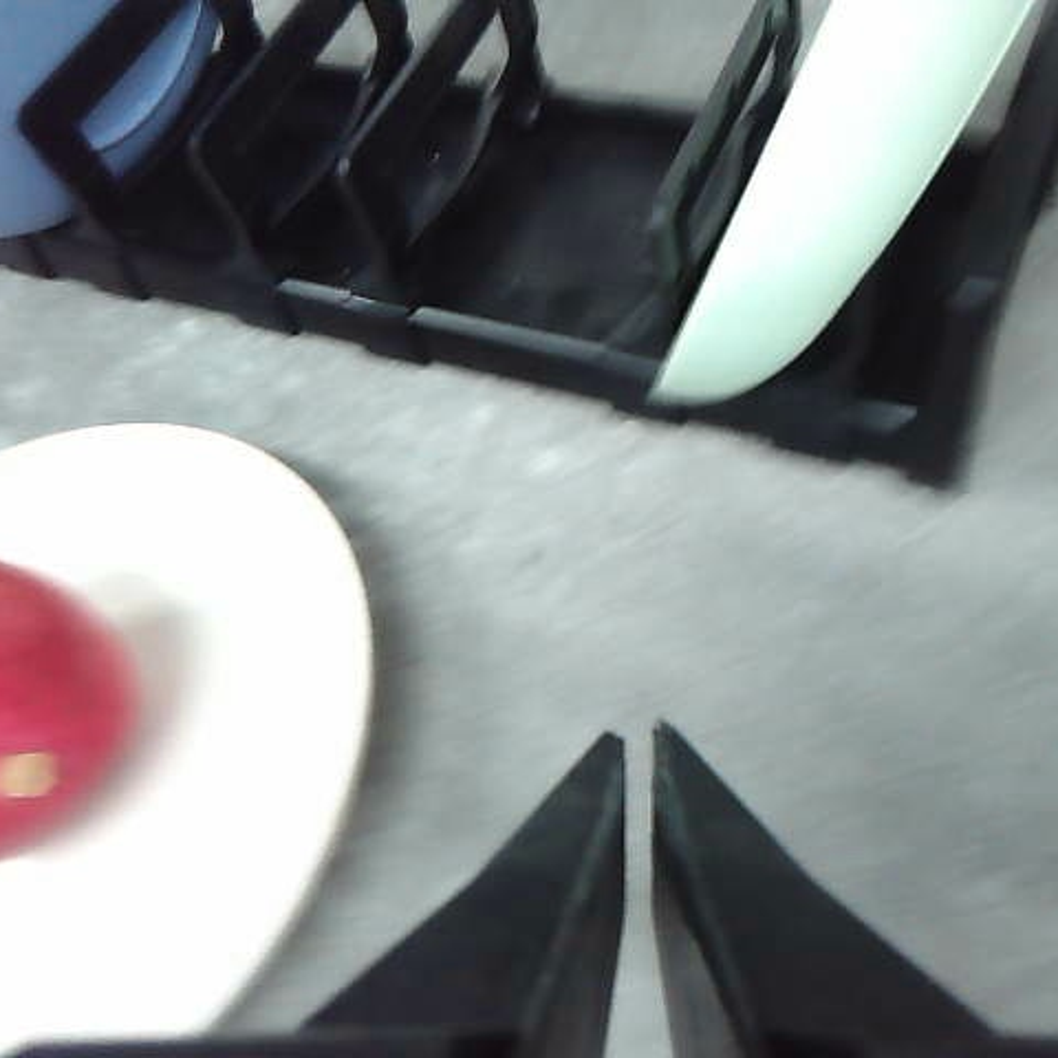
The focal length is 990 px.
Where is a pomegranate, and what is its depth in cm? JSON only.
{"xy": [1, 710], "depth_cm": 21.9}
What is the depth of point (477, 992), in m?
0.071
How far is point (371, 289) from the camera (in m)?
0.312
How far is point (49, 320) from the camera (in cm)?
37.5
